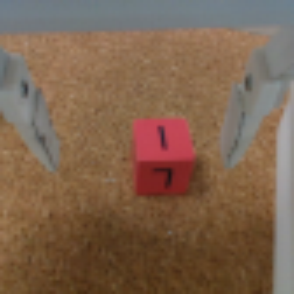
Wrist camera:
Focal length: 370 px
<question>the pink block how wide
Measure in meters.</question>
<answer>0.035</answer>
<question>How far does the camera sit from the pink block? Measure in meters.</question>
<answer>0.216</answer>
